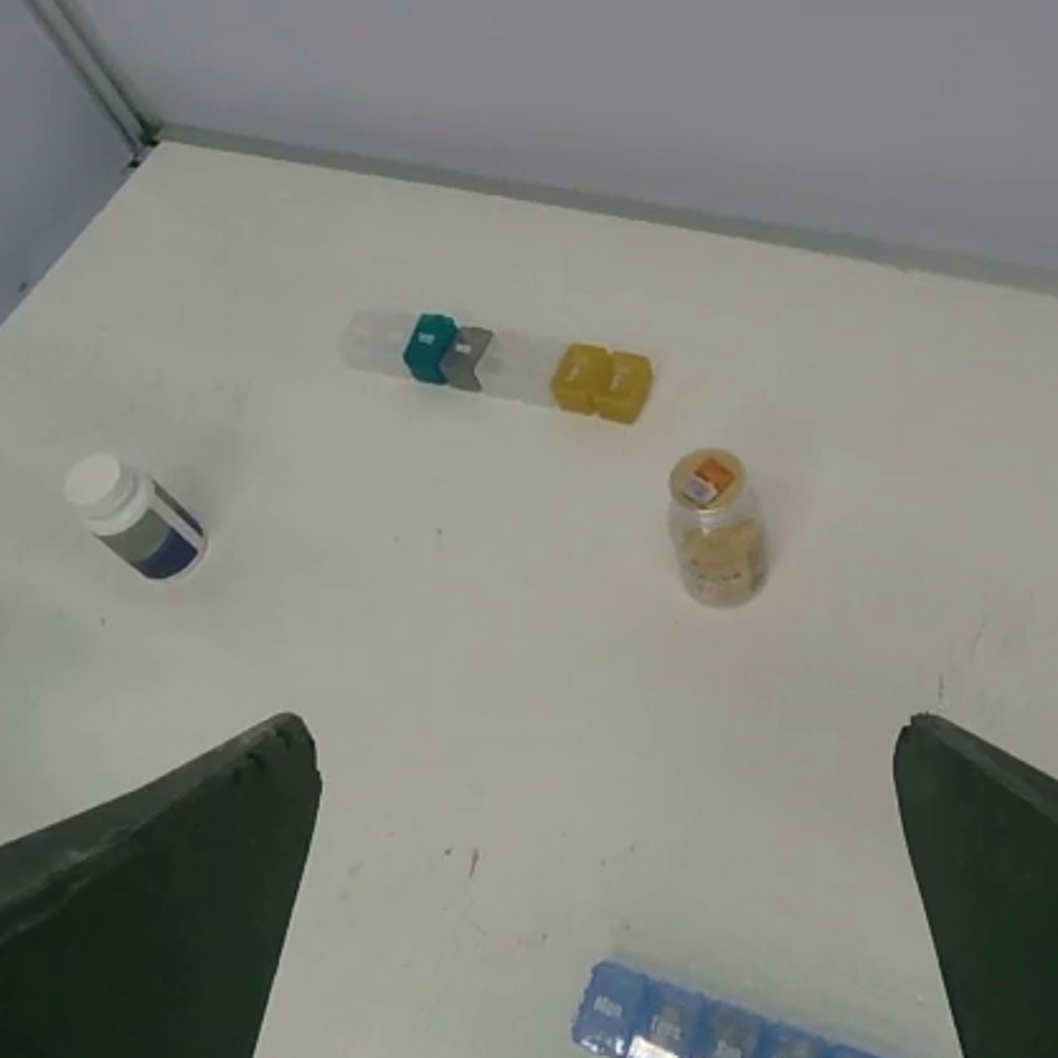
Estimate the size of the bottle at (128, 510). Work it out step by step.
Real size: about 9.2 cm
Edges: (80, 462), (188, 570)
Apparent size = sqrt((188 - 80)^2 + (570 - 462)^2) = 153 px
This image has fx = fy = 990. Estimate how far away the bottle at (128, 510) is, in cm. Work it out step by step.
Distance = focal length * real size / apparent size = 990 * 9.2 / 153 = 59.5 cm
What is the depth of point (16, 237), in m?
0.896
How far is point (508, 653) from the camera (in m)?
0.582
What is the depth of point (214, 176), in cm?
86.9
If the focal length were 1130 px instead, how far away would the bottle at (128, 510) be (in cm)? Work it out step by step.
Distance = focal length * real size / apparent size = 1130 * 9.2 / 153 = 67.9 cm
